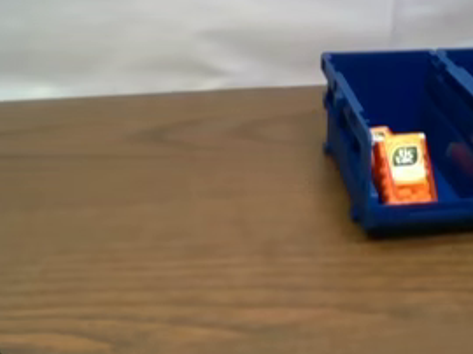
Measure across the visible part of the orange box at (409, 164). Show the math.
Actual size ≈ 4.0 cm
Endpoints: (373, 166), (429, 163)
Size in pixels = √((429 − 373)² + (166 − 163)²) = 56 px
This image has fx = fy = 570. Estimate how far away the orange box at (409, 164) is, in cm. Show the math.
Depth = focal length × actual size / size in pixels = 570 × 4.0 / 56 = 40.7 cm
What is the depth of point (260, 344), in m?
0.318
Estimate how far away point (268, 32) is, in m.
0.587
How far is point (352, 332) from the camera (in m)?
0.325
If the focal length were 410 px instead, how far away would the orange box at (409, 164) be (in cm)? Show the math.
Depth = focal length × actual size / size in pixels = 410 × 4.0 / 56 = 29.3 cm
